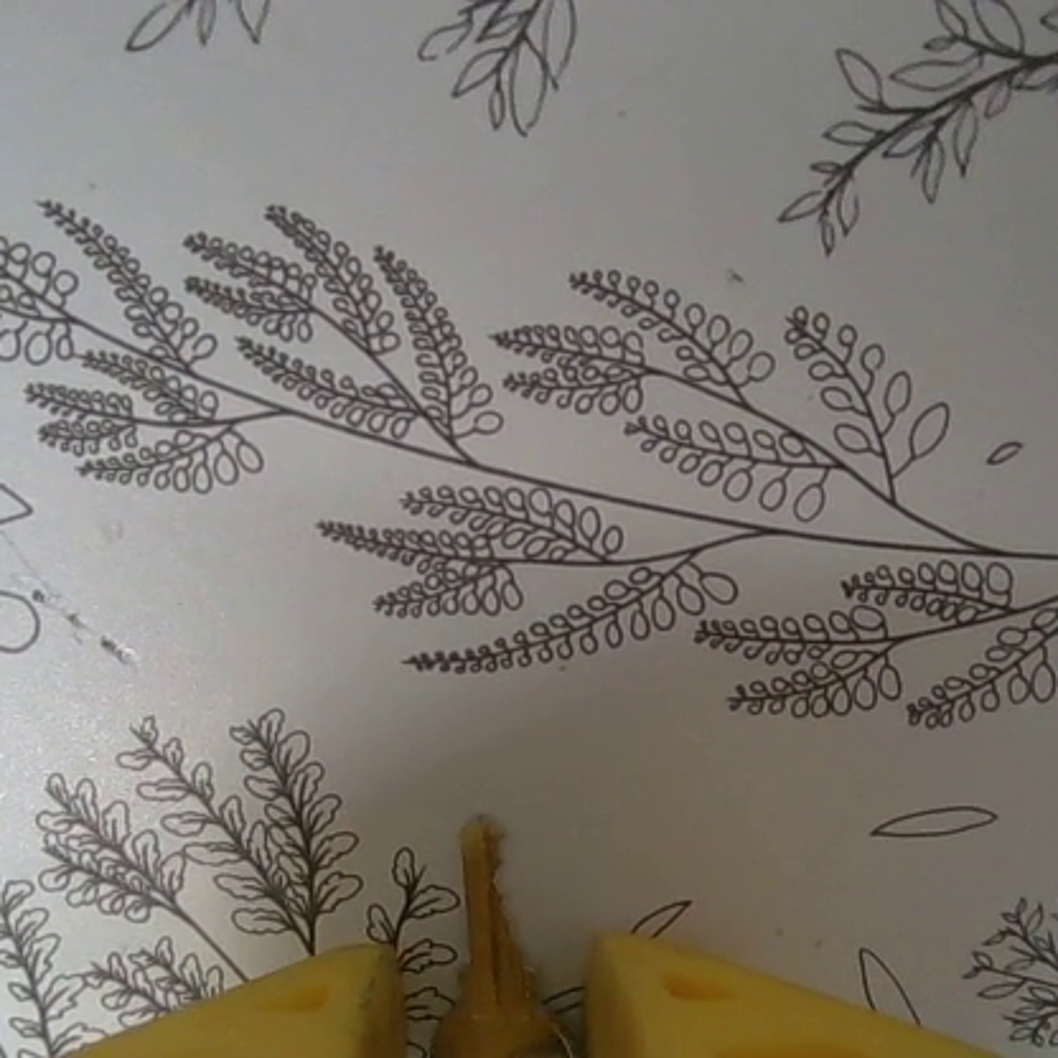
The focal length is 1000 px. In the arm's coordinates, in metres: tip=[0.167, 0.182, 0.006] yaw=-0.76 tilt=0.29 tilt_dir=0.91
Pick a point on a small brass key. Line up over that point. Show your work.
Small brass key: pixel (487, 982)
Going straight down, the gripper lands at: (498, 988)
Offset right in the image ≈ -0.001 m
Offset up in the image ≈ 0.001 m
Image right, in the arm's axes = (cos(yaw), sin(yaw)) = (cos(-0.76), sin(-0.76)) = (0.725, -0.689)
Image up, in the arm's axes = (-sin(yaw), cos(yaw)) = (0.689, 0.725)
Move = offset right · image right + offset up · image up = -0.001 · (0.725, -0.689) + 0.001 · (0.689, 0.725) = (0.000, 0.001) m
Goal = tip + move = (0.167, 0.182) + (0.000, 0.001) = (0.167, 0.183) m
Distance to move = √(0.000² + 0.001²) = 0.001 m
Lined up before moving (within 0.02 m)? 0.001 < 0.02, so yes
